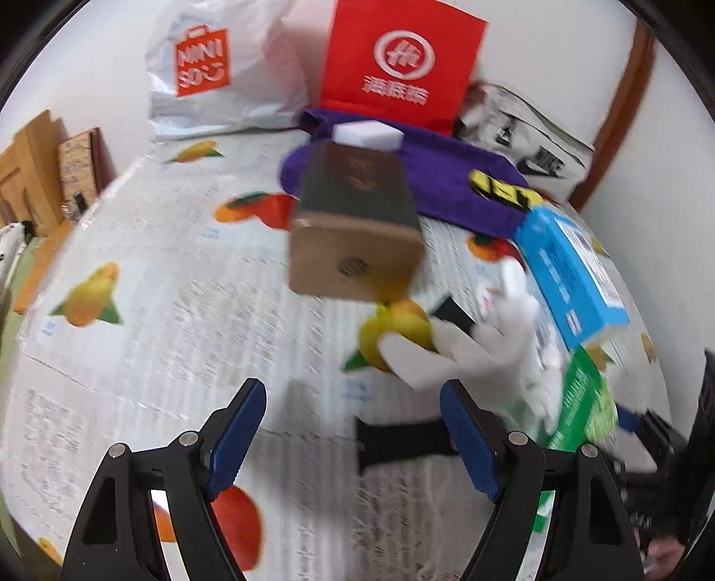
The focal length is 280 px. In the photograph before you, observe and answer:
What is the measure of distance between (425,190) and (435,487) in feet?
0.810

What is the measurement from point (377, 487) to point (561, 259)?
26.1cm

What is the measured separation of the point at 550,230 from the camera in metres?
0.224

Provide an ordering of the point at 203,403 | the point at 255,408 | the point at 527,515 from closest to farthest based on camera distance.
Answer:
the point at 527,515
the point at 255,408
the point at 203,403

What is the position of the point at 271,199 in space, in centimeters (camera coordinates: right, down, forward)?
(-7.8, -10.5, 23.7)

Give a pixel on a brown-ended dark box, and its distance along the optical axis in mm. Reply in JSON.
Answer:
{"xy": [358, 224], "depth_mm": 143}

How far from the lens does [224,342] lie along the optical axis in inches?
6.05

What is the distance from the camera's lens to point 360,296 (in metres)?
0.187

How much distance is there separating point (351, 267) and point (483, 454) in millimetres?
125

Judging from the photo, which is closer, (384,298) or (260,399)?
(260,399)

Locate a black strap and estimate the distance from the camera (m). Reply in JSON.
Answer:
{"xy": [402, 443], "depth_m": 0.141}

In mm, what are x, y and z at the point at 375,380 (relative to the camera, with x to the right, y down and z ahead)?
(13, 41, 160)

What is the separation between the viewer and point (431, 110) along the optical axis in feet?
1.128

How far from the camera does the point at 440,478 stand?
132mm

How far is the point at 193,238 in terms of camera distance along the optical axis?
19.5cm

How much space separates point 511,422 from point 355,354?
10.5 cm

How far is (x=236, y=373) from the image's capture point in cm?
14.5

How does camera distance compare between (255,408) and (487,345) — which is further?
(487,345)

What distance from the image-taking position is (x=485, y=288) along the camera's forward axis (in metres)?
0.227
